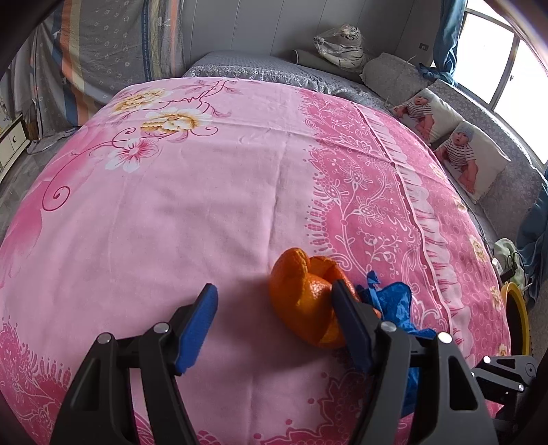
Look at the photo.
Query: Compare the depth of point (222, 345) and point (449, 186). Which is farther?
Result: point (449, 186)
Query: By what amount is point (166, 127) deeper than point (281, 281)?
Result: 9.9 centimeters
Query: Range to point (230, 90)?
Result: 30.3 centimeters
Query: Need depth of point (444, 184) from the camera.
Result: 27.0 centimeters
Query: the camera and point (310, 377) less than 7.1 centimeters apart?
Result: nope
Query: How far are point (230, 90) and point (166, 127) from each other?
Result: 16.1 centimeters
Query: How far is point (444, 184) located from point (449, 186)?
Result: 3.3 centimeters
